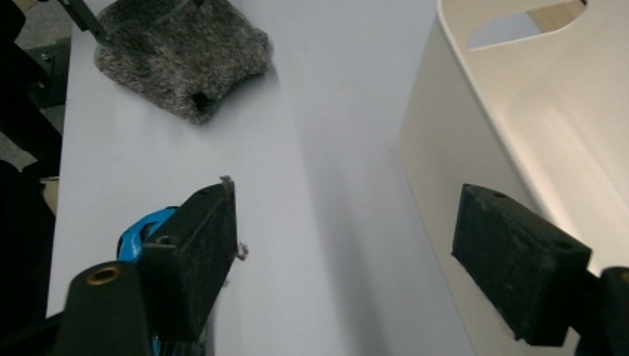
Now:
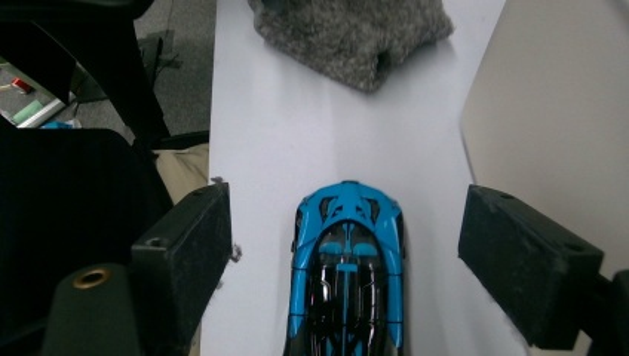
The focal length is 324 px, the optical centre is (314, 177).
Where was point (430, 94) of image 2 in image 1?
[254, 120]
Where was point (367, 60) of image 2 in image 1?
[182, 102]
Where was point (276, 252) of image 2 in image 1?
hidden
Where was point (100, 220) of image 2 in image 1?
out of view
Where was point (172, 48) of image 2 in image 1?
hidden
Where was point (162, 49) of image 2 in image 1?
hidden
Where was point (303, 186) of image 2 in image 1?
[141, 212]
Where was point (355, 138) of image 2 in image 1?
[188, 165]
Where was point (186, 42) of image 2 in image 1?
hidden
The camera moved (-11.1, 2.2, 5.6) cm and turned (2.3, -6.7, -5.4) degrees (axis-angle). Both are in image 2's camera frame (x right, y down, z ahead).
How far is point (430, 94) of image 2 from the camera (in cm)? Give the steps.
In image 1: (254, 120)
Lens distortion: small
Corrected for the turn = (254, 120) rotated by (-2.3, 6.7, 5.4) degrees = (298, 130)
Disparity in x = 298 − 430 = -132 px
Pixels from centre = 298 − 314 = -16 px
Depth = (focal length × move right − pixels from centre × move ahead) ÷ disparity = (324 × (-11.1) − (-16) × 5.6) ÷ (-132) = (-3596.4 − (-89.6)) ÷ (-132) = -3506.8 ÷ (-132) = 26.6 cm
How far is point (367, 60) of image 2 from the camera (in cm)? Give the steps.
In image 1: (182, 102)
Lens distortion: small
Corrected for the turn = (182, 102) rotated by (-2.3, 6.7, 5.4) degrees = (232, 108)
Disparity in x = 232 − 367 = -135 px
Pixels from centre = 232 − 314 = -82 px
Depth = (focal length × move right − pixels from centre × move ahead) ÷ disparity = (324 × (-11.1) − (-82) × 5.6) ÷ (-135) = (-3596.4 − (-459.2)) ÷ (-135) = -3137.2 ÷ (-135) = 23.2 cm
